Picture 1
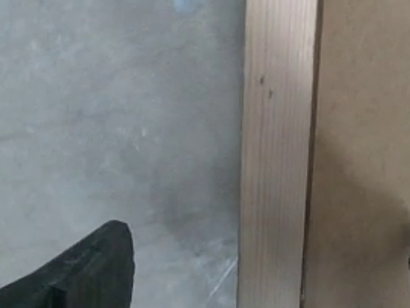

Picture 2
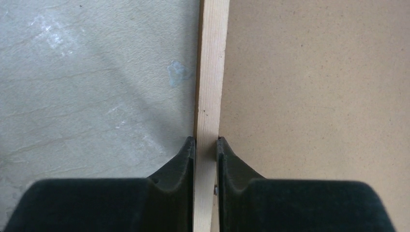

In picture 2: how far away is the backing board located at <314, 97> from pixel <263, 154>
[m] 0.06
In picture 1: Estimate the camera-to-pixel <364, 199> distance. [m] 0.16
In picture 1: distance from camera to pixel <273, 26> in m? 0.14
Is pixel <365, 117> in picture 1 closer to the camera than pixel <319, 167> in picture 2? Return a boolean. true
